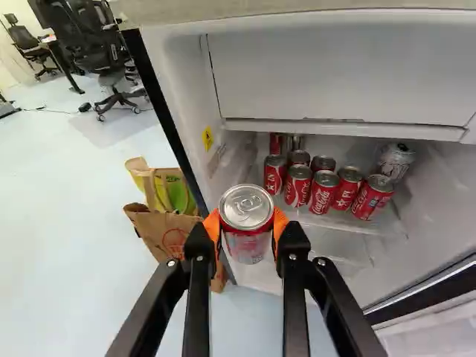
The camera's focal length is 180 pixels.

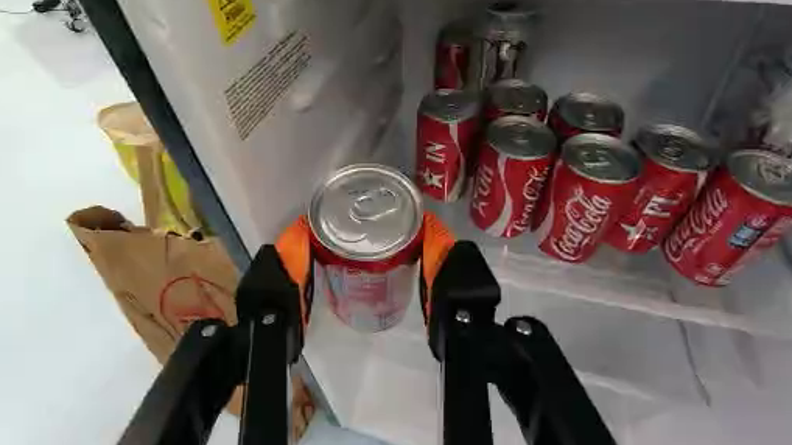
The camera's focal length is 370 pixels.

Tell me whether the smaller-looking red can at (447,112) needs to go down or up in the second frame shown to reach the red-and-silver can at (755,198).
down
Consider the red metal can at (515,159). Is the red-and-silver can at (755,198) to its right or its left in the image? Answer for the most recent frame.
right
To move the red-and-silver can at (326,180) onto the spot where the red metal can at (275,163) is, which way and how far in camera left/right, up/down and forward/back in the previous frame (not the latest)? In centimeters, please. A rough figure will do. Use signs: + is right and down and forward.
[-10, -4, +5]
